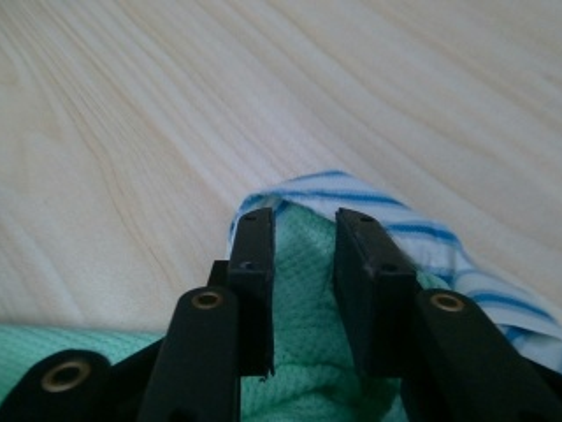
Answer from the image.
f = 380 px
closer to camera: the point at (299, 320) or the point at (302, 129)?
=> point at (299, 320)
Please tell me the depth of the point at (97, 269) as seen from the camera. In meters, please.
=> 0.131
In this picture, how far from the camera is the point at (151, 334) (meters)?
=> 0.111
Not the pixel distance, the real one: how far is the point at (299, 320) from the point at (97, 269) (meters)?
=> 0.076
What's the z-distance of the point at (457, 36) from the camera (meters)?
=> 0.169
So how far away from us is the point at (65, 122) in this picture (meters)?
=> 0.155
